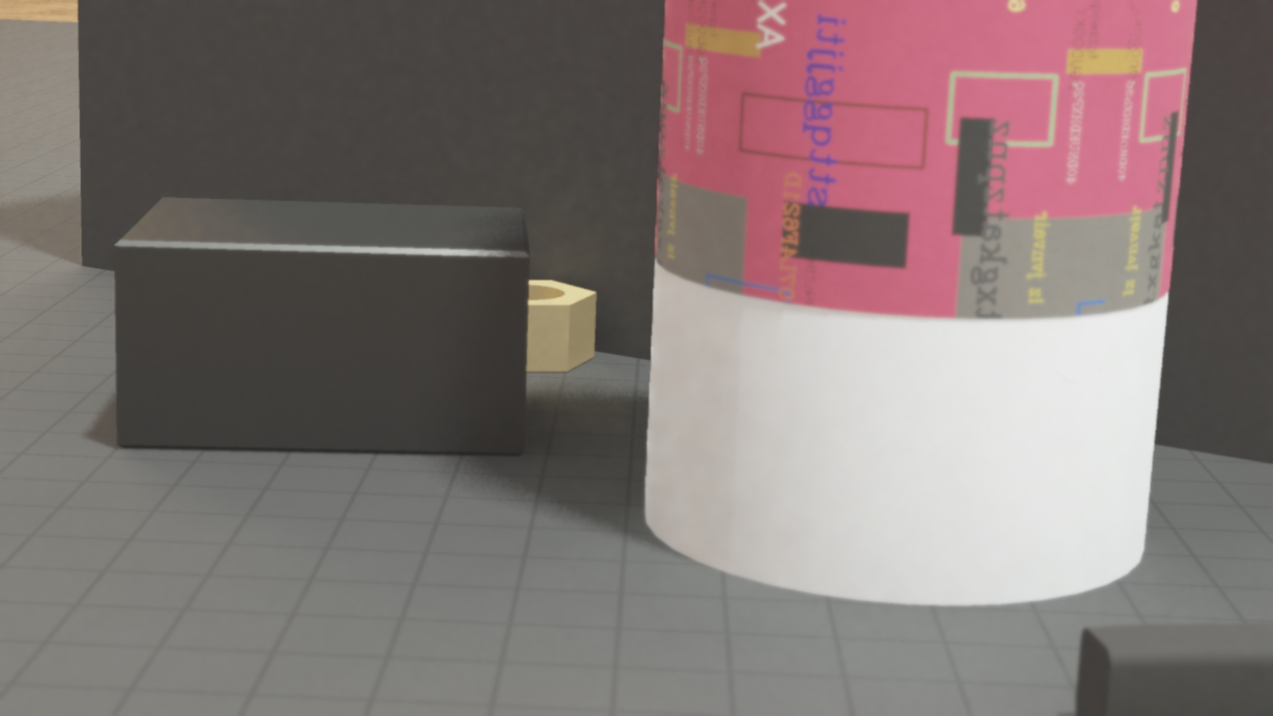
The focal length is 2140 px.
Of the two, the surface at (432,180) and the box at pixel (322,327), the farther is the surface at (432,180).
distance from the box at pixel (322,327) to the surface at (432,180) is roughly 10.9 cm
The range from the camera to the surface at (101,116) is 50.0 cm.
